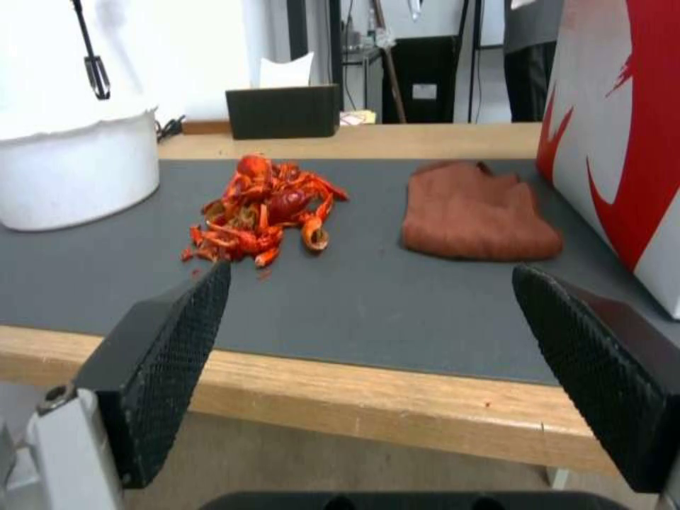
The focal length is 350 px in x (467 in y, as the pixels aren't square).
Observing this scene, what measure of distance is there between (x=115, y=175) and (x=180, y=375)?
51.0 cm

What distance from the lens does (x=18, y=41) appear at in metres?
1.00

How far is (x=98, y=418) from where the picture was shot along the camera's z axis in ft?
0.21

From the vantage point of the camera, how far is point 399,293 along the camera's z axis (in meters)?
0.34

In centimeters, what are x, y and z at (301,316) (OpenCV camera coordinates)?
(-3.6, 4.1, 31.3)

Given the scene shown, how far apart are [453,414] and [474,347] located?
6.4cm

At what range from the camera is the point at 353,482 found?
1034 millimetres

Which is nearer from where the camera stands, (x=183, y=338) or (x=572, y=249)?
(x=183, y=338)

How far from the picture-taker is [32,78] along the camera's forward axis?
1039 millimetres

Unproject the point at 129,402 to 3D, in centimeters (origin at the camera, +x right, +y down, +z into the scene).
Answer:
(-4.1, 2.1, 6.7)

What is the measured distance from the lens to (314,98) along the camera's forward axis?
0.82 m

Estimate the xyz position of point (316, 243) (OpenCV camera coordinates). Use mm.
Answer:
(-28, -12, 396)

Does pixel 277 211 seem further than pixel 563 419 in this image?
Yes

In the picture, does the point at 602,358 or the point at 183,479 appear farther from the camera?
the point at 183,479

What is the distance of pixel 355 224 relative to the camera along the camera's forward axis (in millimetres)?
451

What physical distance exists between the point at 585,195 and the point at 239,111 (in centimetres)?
73.3

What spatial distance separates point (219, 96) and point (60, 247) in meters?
0.64

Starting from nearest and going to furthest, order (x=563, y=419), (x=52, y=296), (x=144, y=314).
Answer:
(x=144, y=314) → (x=563, y=419) → (x=52, y=296)

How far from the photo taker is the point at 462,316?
0.30 meters

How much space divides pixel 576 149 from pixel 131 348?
1.435 ft

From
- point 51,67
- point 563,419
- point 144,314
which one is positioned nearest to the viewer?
point 144,314

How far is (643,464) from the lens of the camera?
75mm

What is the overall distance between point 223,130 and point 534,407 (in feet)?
3.01
